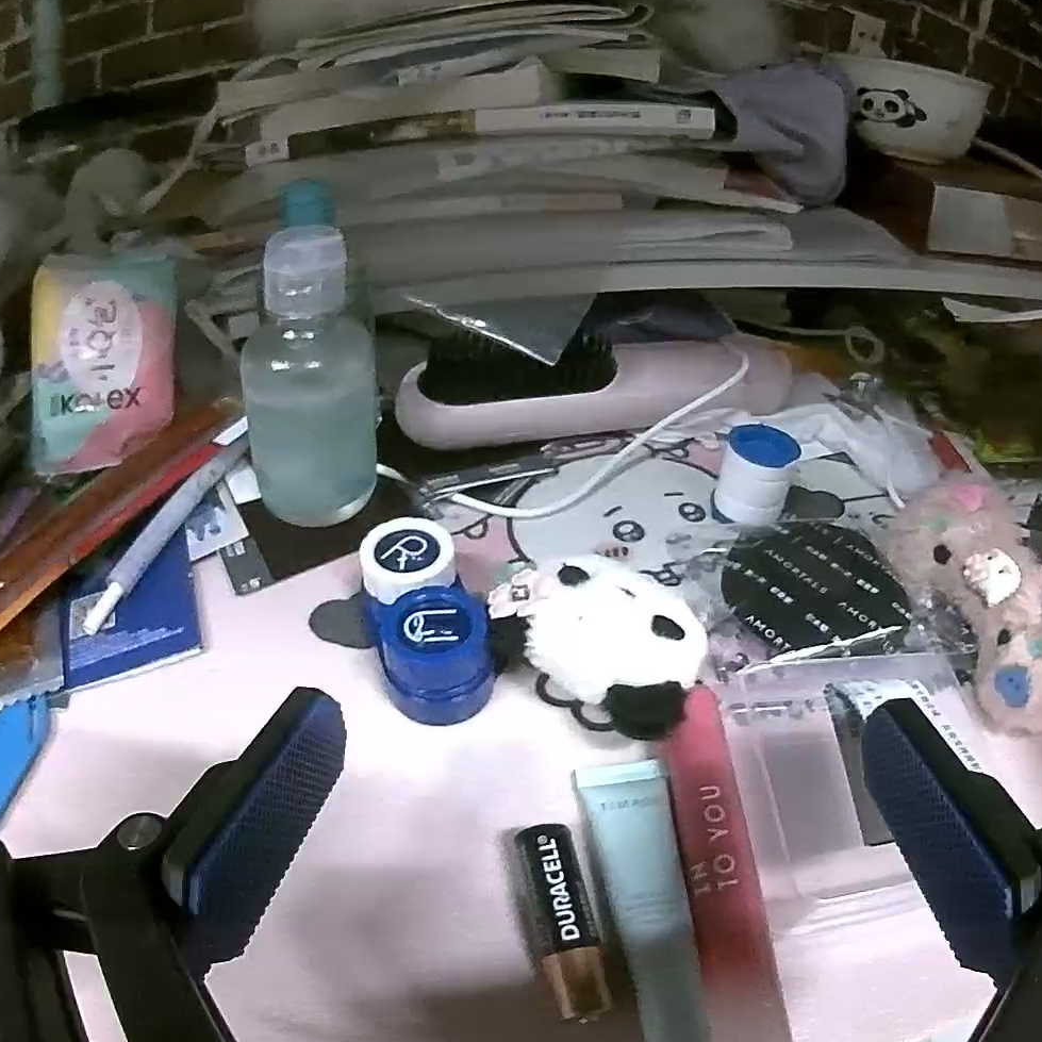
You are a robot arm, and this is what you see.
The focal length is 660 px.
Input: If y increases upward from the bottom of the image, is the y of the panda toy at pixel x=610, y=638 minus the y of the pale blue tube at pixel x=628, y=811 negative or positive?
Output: Positive.
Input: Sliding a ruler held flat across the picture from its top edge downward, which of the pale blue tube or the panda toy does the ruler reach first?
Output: The panda toy.
